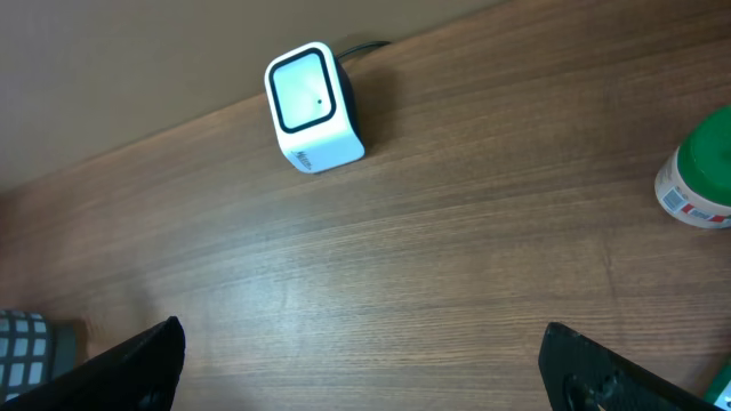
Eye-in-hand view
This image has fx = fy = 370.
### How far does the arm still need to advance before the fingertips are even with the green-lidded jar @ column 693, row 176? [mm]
Close to 161 millimeters.

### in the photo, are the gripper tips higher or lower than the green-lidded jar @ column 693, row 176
In the photo, the gripper tips appear lower than the green-lidded jar @ column 693, row 176.

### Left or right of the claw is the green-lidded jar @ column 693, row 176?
Easy: right.

